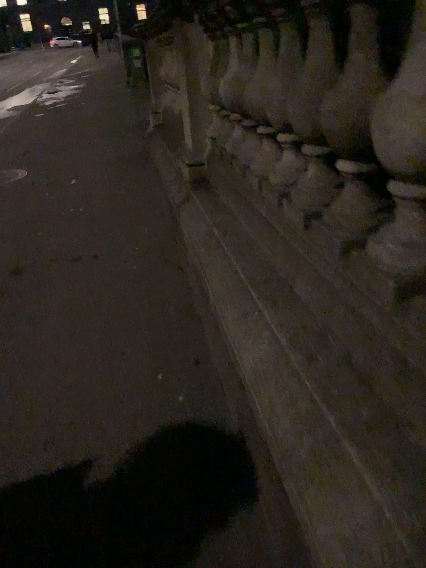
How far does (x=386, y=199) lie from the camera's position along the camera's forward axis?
106 cm

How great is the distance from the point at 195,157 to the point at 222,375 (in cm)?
149

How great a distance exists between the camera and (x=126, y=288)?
2781mm

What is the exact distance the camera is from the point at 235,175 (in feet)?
7.48

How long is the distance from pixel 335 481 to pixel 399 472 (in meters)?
0.13

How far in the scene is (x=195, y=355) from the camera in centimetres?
217

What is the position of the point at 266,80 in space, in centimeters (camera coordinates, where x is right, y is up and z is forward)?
(20, 73, 174)

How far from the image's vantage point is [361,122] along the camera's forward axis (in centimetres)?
98

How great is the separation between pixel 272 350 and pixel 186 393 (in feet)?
2.45

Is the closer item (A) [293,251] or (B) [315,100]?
(B) [315,100]

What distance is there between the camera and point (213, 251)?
6.88ft

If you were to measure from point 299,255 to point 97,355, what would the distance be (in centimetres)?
122

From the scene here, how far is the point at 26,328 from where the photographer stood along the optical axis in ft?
8.28

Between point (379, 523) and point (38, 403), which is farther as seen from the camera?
point (38, 403)

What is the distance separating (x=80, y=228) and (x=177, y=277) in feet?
4.21

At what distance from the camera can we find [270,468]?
115 centimetres

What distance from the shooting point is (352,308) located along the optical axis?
1089 mm

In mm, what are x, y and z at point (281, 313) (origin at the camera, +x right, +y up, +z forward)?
(210, -106, 1417)

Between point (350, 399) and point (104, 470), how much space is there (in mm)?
1015

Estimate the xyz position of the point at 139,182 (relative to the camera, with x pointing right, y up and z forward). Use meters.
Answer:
(-0.71, 0.94, 4.62)

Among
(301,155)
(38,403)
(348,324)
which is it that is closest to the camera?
(348,324)

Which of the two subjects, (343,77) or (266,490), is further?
(266,490)

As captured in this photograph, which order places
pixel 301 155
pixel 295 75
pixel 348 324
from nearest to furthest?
pixel 348 324 → pixel 295 75 → pixel 301 155
